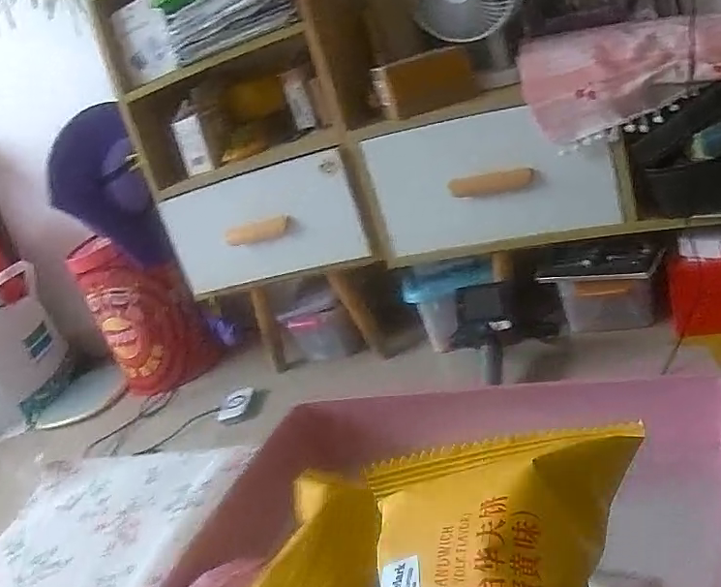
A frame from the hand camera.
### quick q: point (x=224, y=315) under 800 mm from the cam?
No

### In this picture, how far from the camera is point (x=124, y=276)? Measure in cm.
141

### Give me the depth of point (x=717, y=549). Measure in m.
0.26

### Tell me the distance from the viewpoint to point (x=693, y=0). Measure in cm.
104

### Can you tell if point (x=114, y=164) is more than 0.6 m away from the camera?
Yes

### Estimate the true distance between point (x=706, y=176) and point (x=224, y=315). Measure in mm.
910

